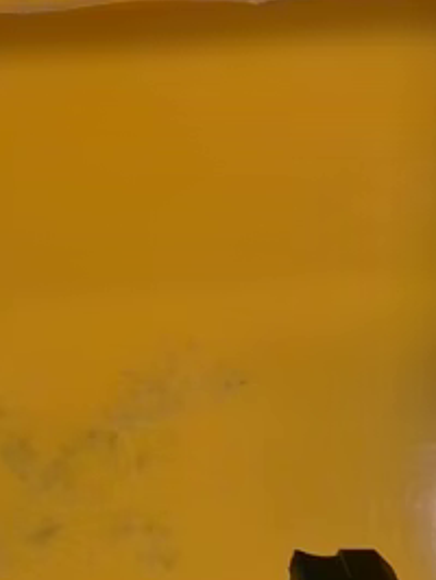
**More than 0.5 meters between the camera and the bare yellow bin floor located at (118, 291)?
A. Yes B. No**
B

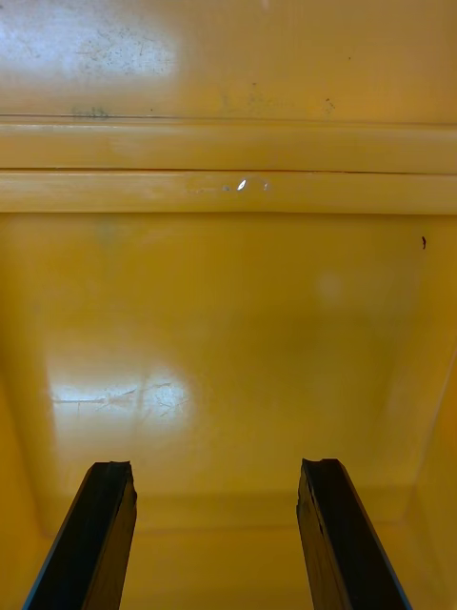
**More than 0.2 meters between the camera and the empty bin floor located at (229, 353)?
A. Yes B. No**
A

